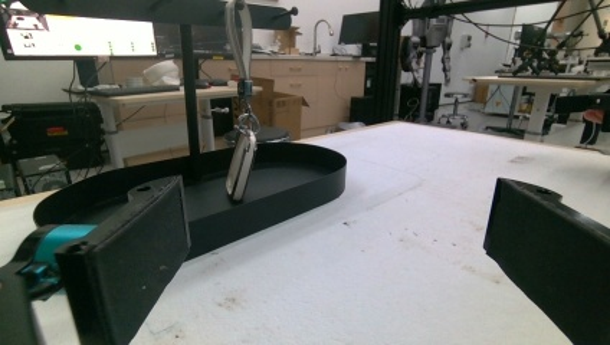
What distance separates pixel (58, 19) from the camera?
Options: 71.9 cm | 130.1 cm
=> 130.1 cm
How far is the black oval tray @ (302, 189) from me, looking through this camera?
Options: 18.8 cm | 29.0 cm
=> 29.0 cm
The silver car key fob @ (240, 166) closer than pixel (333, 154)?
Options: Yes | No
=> Yes
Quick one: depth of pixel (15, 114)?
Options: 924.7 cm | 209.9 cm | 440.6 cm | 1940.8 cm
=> 209.9 cm
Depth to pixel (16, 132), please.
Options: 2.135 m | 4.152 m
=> 2.135 m
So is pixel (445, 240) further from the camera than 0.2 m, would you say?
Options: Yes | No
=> Yes
